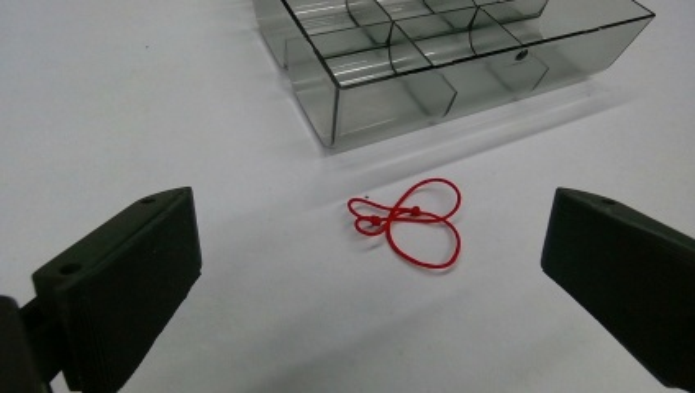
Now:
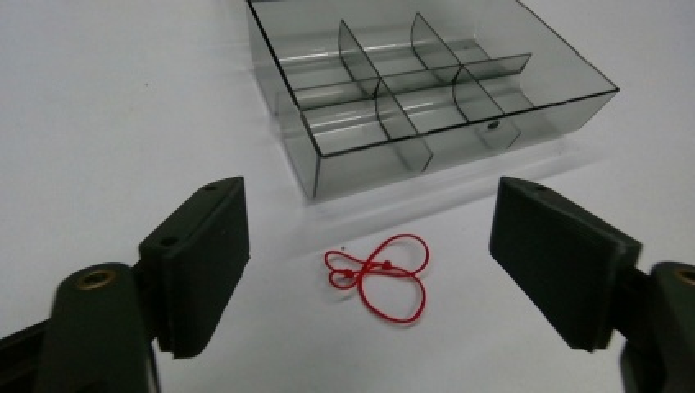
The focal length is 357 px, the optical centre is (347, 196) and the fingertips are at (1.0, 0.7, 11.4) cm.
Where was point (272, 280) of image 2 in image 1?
[293, 232]
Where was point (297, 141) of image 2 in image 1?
[310, 91]
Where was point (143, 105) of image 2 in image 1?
[145, 67]
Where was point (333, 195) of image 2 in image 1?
[352, 145]
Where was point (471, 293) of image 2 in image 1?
[509, 237]
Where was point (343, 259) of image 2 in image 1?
[368, 207]
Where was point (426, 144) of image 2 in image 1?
[449, 82]
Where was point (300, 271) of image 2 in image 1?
[323, 220]
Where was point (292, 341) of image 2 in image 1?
[320, 291]
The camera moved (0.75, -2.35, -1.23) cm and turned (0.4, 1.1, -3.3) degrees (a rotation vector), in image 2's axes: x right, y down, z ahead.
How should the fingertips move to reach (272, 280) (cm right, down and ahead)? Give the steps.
In image 1: (293, 232)
Lens distortion: small
Without the rotation = (293, 232) rotated by (-0.4, -1.1, 3.3) degrees = (284, 231)
Shift in y = 231 - 280 = -49 px
Pixels from centre = 231 - 196 = 35 px
Depth = (focal length * move down - pixels from centre * move ahead) / shift = (357 * (-2.35) - 35 * (-1.23)) / (-49) = (-838.95 - (-43.05)) / (-49) = -795.9 / (-49) = 16.2 cm
Right of the camera = (x - centre x) * depth / focal length = (272 - 347) * 16.2 / 357 = -3.4 cm
Down from the camera = (y - centre y) * depth / focal length = (280 - 196) * 16.2 / 357 = 3.8 cm
Offset = (right, down, depth) - fingertips = (-3.4, 3.8, 16.2) - (1.0, 0.7, 11.4) = (-4.4, 3.1, 4.8) cm
Is that point where the fingertips would close? no
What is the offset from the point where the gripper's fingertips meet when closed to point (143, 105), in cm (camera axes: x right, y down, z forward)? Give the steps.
In image 1: (145, 67)
Lens distortion: small
Without the rotation = (145, 67) rotated by (-0.4, -1.1, 3.3) degrees = (144, 57)
Shift in y = 57 - 105 = -48 px
Pixels from centre = 57 - 196 = -139 px
Depth = (focal length * move down - pixels from centre * move ahead) / shift = (357 * (-2.35) - (-139) * (-1.23)) / (-48) = (-838.95 - 170.97) / (-48) = -1009.92 / (-48) = 21.0 cm
Right of the camera = (x - centre x) * depth / focal length = (143 - 347) * 21.0 / 357 = -12.0 cm
Down from the camera = (y - centre y) * depth / focal length = (105 - 196) * 21.0 / 357 = -5.4 cm
Offset = (right, down, depth) - fingertips = (-12.0, -5.4, 21.0) - (1.0, 0.7, 11.4) = (-13.0, -6.1, 9.6) cm
Is that point where the fingertips would close? no
